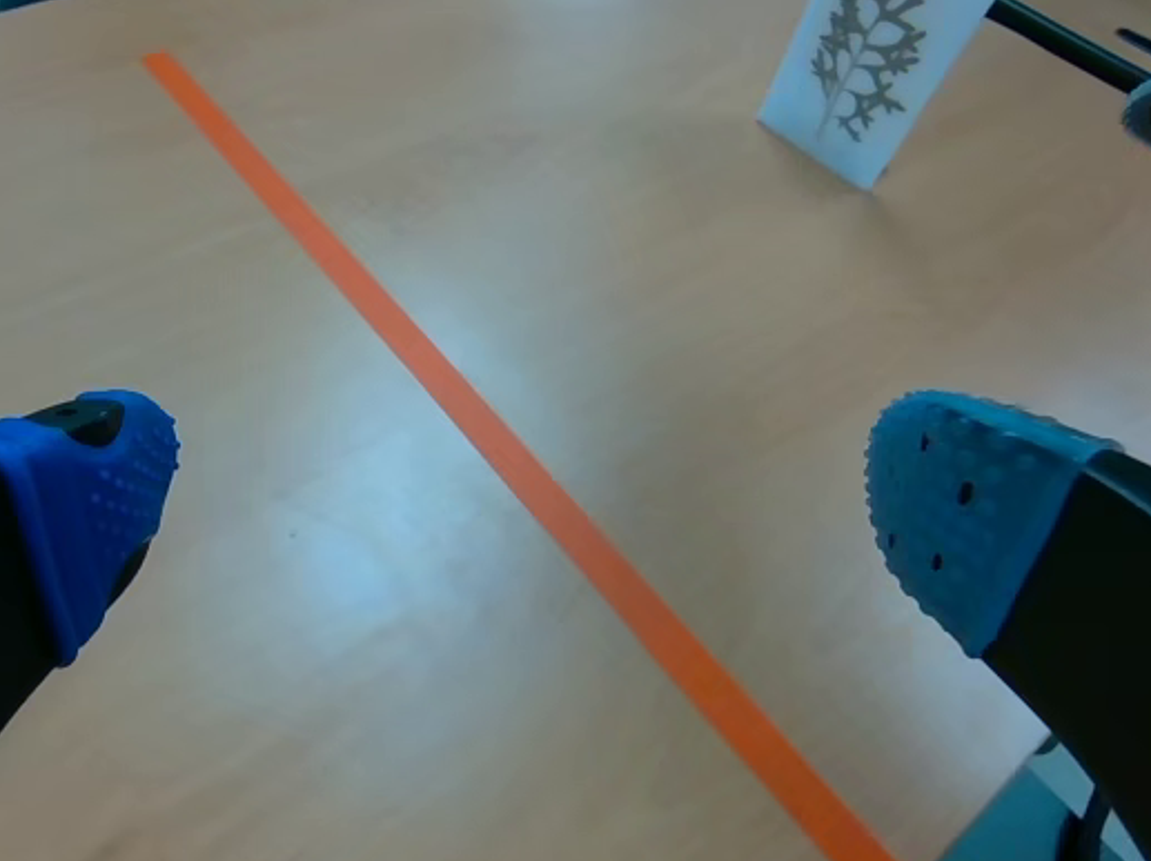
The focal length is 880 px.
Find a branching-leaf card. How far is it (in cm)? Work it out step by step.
Pixel: (880, 38)
Endpoints: (811, 1), (944, 77)
Size in pixels = sqrt((944 - 811)^2 + (77 - 1)^2) = 153 px
Actual size ≈ 9.0 cm
Distance from the camera = focal length * actual size / size in pixels = 880 * 9.0 / 153 = 51.8 cm
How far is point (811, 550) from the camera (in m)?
0.388
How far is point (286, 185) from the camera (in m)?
0.507
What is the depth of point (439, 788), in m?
0.316
